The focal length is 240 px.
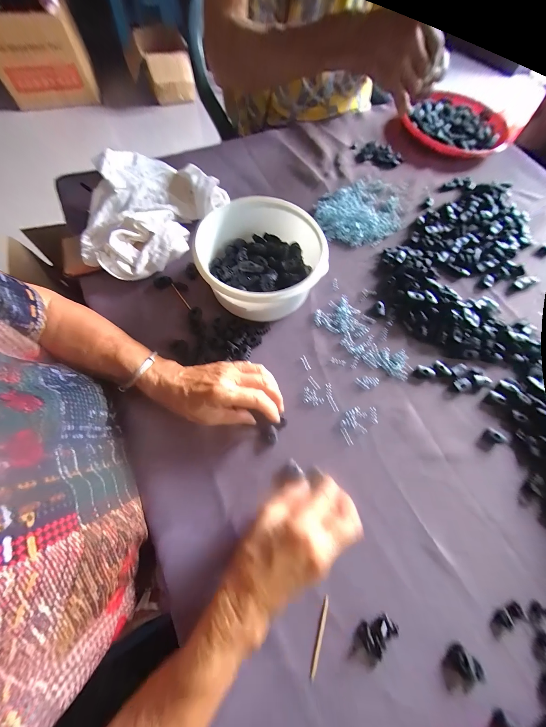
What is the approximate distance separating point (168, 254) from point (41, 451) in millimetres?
288

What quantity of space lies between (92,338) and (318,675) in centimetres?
40.3

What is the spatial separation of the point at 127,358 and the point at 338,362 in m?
0.26

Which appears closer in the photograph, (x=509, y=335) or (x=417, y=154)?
(x=509, y=335)

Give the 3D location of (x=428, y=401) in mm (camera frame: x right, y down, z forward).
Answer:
(204, 50, 315)

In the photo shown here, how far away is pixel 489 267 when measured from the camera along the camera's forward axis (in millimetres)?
386

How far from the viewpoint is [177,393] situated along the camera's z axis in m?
0.25

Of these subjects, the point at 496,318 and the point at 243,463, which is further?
the point at 496,318

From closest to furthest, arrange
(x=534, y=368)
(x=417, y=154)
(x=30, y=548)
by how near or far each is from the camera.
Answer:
(x=30, y=548), (x=534, y=368), (x=417, y=154)

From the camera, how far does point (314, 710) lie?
0.21 meters

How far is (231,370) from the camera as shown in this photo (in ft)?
0.87

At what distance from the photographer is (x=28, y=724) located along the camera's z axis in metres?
0.14

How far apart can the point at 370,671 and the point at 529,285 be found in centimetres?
53.8

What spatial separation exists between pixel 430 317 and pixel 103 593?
46.6cm

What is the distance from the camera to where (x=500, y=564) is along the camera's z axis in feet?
0.84

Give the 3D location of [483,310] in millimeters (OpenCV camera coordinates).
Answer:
(304, -77, 347)

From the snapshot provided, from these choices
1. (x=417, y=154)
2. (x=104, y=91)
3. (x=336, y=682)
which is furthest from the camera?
(x=104, y=91)

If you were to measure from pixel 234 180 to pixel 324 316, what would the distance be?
332 mm

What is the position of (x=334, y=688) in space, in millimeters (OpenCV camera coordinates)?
(55, 291, 215)

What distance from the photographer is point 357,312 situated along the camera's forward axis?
1.164ft

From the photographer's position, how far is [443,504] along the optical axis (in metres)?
0.28

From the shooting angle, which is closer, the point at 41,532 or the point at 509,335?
the point at 41,532

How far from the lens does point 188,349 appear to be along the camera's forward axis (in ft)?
1.06
